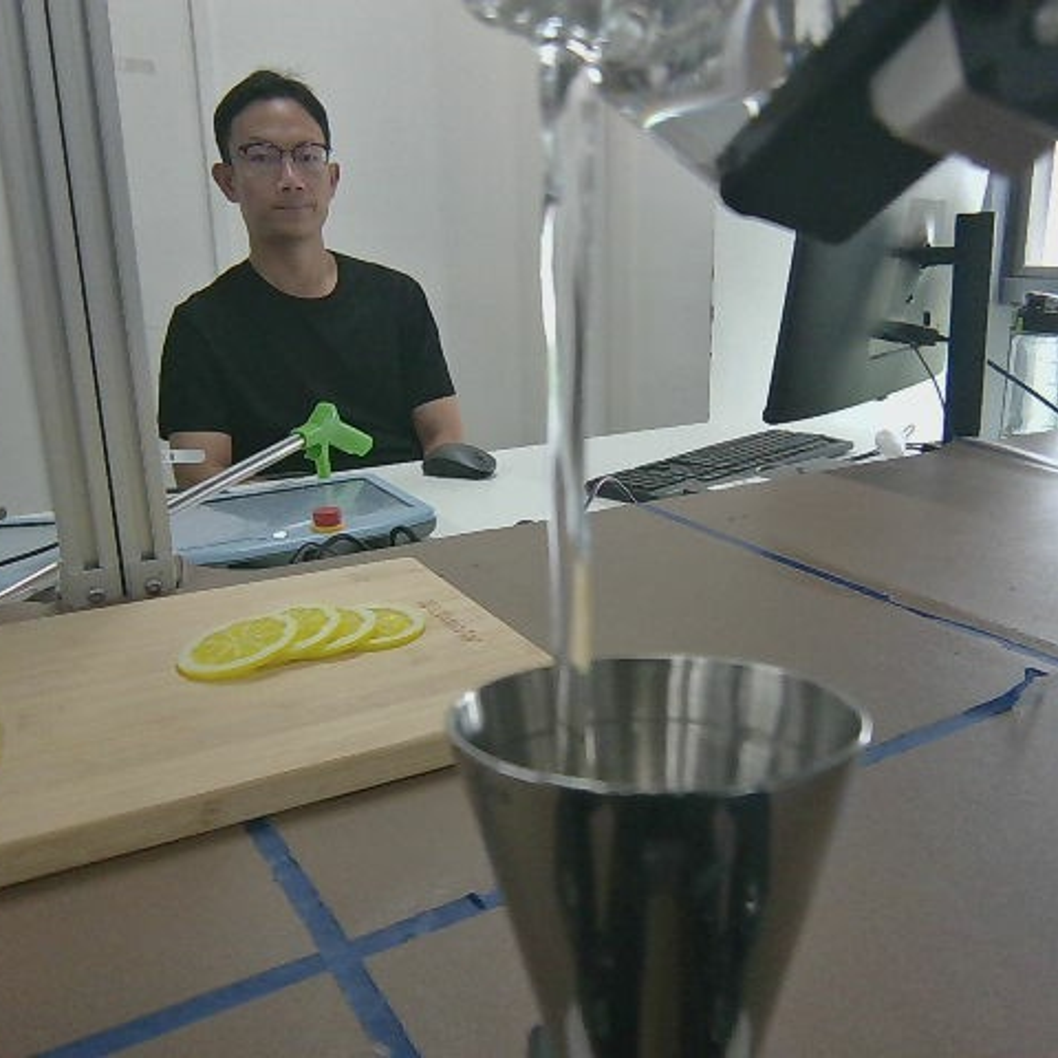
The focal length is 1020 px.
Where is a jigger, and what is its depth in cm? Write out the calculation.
Location: (657, 805)
Opposite edges: (490, 857), (823, 857)
Span in the image = 823 - 490 = 333 px
Physical span ~ 3.5 cm
Distance = focal length * physical span / span in the image = 1020 * 3.5 / 333 = 10.7 cm
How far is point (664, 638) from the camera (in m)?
0.577
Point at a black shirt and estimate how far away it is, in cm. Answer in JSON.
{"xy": [254, 353], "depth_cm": 167.3}
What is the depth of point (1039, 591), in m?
0.643
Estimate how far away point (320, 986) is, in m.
0.312
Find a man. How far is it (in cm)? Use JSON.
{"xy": [305, 325], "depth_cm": 170.7}
